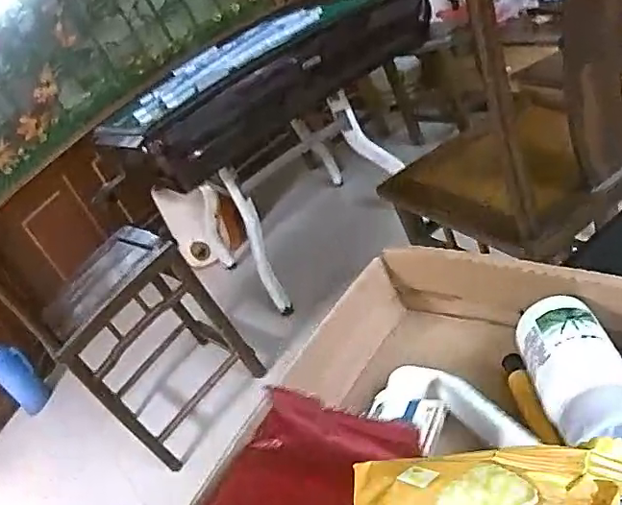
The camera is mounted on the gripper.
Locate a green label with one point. 571,364
